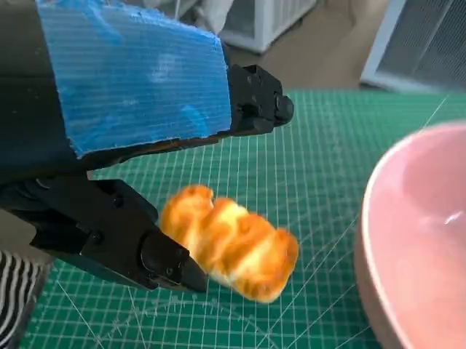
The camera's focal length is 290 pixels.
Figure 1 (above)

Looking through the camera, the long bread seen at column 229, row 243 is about 19.9 cm away.
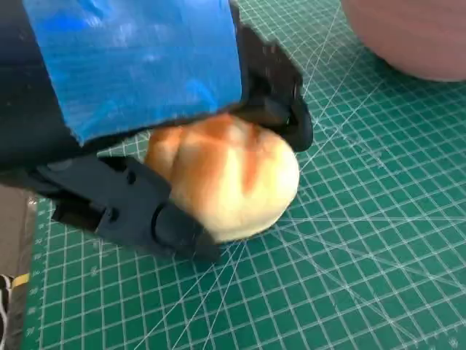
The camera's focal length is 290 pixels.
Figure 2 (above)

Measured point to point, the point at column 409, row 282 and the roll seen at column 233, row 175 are 9.8 cm apart.
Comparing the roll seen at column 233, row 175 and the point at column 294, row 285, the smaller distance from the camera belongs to the roll seen at column 233, row 175.
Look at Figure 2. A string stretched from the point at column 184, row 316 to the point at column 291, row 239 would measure 6.5 cm.
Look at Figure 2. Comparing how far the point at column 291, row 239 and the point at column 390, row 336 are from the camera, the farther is the point at column 291, row 239.
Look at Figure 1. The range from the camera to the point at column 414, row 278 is 21.6 cm.
